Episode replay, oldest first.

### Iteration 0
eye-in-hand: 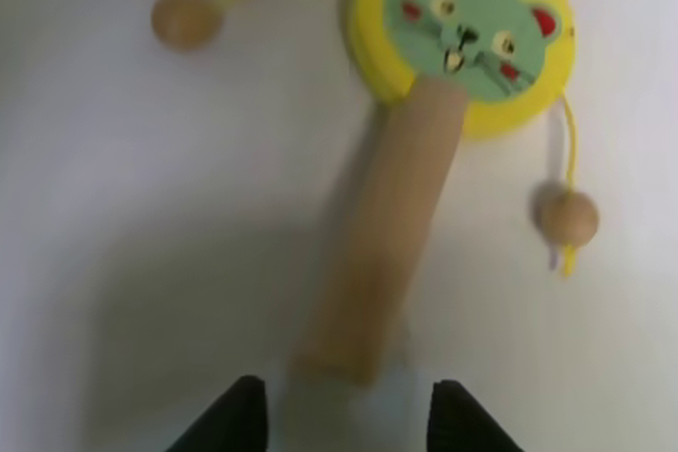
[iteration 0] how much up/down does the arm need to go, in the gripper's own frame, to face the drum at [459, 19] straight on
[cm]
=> up: 5.3

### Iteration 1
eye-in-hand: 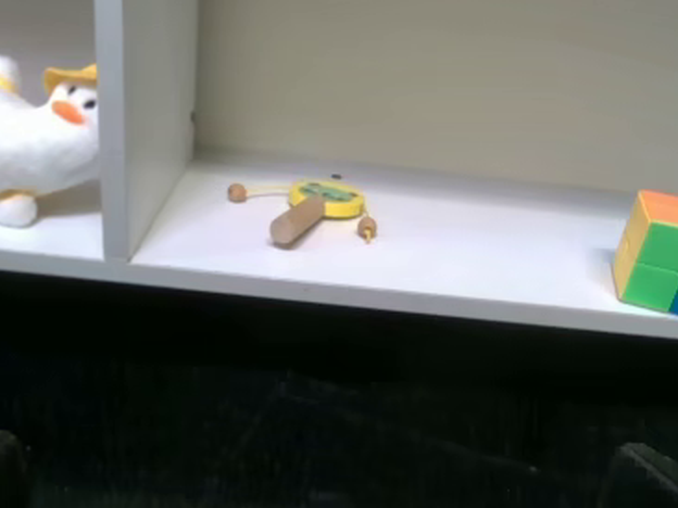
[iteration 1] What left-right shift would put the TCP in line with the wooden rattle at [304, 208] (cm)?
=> left: 1.2
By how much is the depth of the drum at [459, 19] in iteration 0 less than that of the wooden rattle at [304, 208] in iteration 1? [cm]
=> 24.1
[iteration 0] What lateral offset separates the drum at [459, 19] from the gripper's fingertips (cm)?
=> right: 2.5
